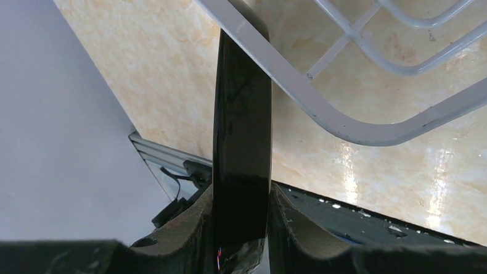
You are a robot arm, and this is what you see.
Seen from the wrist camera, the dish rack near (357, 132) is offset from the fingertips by 3.7 cm to the right.
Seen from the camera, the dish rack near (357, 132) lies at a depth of 8.3 cm.
